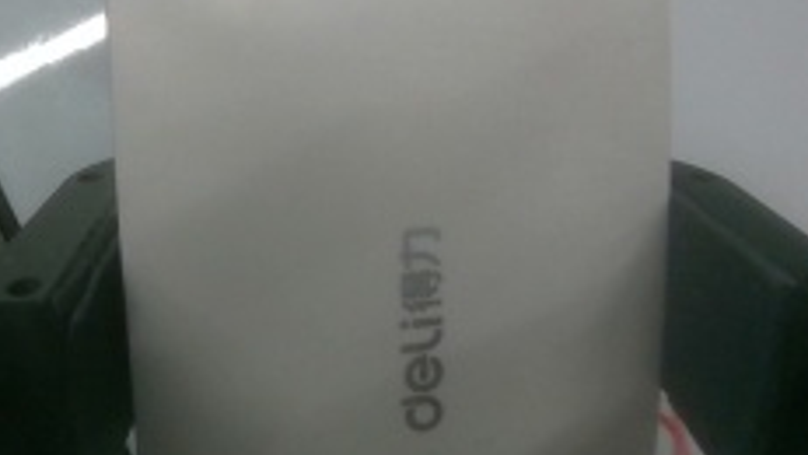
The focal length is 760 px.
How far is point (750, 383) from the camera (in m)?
0.072
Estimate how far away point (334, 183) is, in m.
0.078
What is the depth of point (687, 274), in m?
0.082
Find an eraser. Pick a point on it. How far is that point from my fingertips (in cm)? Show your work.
Where the fingertips would meet: at (379, 208), depth ~ 11.4 cm
Eraser: at (379, 159), depth ~ 7.8 cm
Ahead = object depth - fingertip depth = 7.8 - 11.4 = -3.6 cm
Right of the fingertips ~ -0.3 cm
Down from the fingertips ~ -0.7 cm
Straight-line distance = sqrt(ahead**2 + right**2 + down**2) = sqrt((-3.6)**2 + (-0.3)**2 + (-0.7)**2) = 3.7 cm
